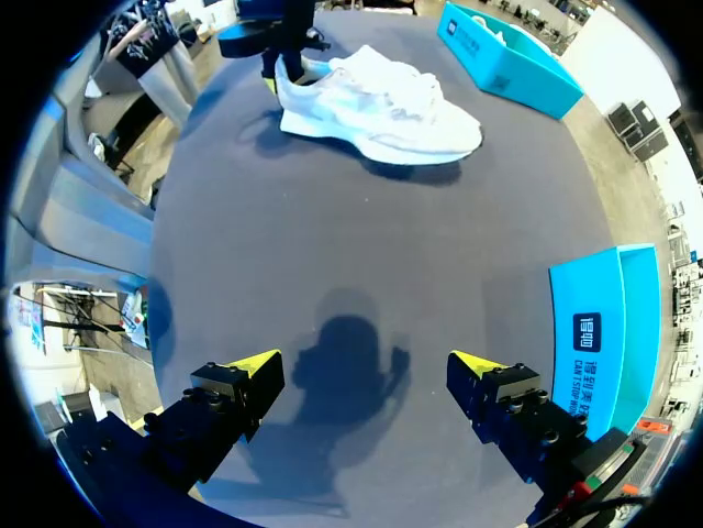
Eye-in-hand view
Seen from the camera, the surface at <341, 413> lies at a depth of 240 millimetres.
Seen from the camera, the surface at <405, 155> lies at a depth of 267 millimetres.
Seen from the camera, the surface at <361, 139> lies at a depth of 256 millimetres.
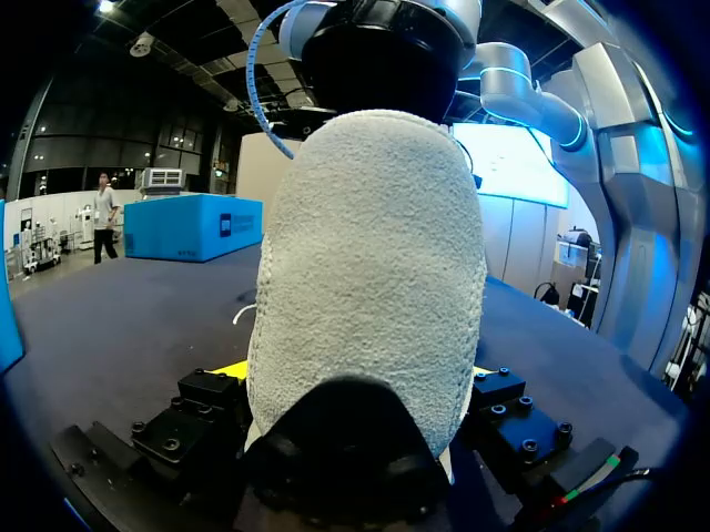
Seen from the camera, the surface at <307, 328> lies at a depth of 63 millimetres.
Seen from the camera, the surface at <455, 396> lies at a depth of 61 millimetres.
Seen from the camera, the surface at <442, 459> lies at a depth of 61 millimetres.
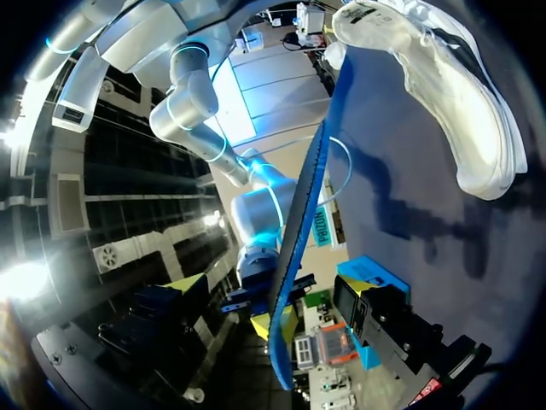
Seen from the camera, the surface at <159, 97> lies at a depth of 4736 millimetres.
Seen from the camera, the surface at <136, 278> lies at a depth of 3275 millimetres.
Seen from the camera, the surface at <281, 214> lies at a depth of 405 millimetres.
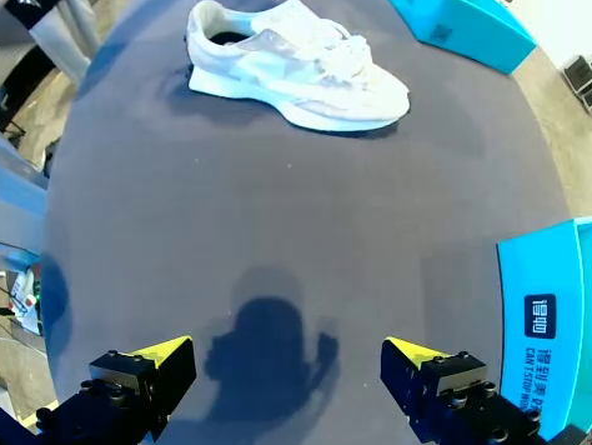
Seen from the camera, the surface at <118, 346> lies at a depth of 221 millimetres.
Seen from the camera, the surface at <85, 315> lies at a depth of 225 millimetres.
Seen from the camera, the surface at <453, 135> lies at a depth of 334 millimetres.
